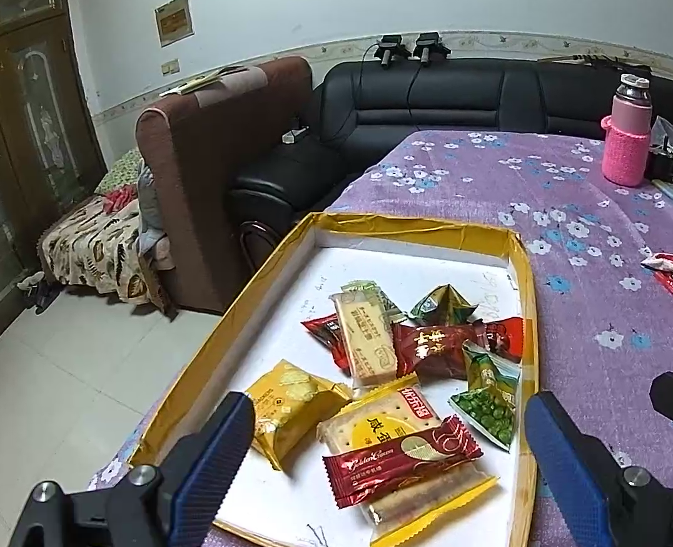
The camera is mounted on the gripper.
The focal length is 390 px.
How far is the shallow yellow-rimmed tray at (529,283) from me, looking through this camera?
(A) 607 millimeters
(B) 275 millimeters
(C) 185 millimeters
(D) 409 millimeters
B
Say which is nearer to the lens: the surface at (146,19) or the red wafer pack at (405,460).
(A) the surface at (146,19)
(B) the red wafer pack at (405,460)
B
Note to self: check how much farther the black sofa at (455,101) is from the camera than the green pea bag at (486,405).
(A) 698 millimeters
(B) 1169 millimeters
B
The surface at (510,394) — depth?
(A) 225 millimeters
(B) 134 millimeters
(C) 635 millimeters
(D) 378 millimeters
A
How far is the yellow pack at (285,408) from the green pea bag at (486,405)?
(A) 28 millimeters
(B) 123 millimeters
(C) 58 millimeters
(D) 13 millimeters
B
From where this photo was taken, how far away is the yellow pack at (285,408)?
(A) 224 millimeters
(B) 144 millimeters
A
